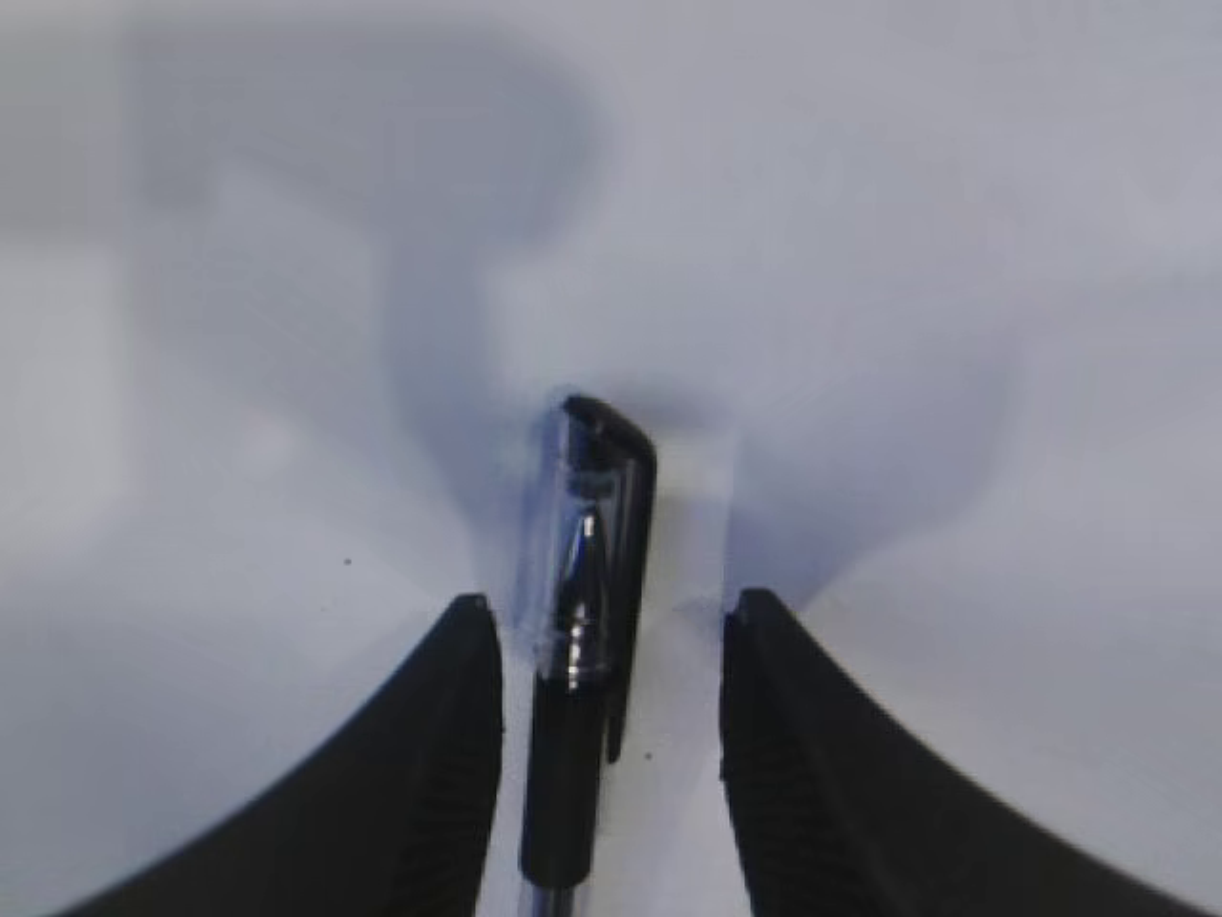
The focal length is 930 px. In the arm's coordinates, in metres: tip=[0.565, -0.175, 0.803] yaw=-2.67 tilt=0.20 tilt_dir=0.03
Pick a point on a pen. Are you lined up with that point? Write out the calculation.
Pen: pixel (608, 459)
Going straight down, the gripper lands at: (609, 608)
Offset right in the image ≈ 0.000 m
Offset up in the image ≈ 0.020 m
Image right, in the arm's axes = (cos(yaw), sin(yaw)) = (cos(-2.67), sin(-2.67)) = (-0.891, -0.454)
Image up, in the arm's axes = (-sin(yaw), cos(yaw)) = (0.454, -0.891)
Move = offset right * image right + offset up * image up = 0.000 * (-0.891, -0.454) + 0.020 * (0.454, -0.891) = (0.009, -0.018) m
New position = tip + move = (0.565, -0.175) + (0.009, -0.018) = (0.574, -0.193) m
Distance to move = sqrt(0.009^2 + (-0.018)^2) = 0.02012 m
Lined up (within 0.02 m)? 0.02012 >= 0.02, so no
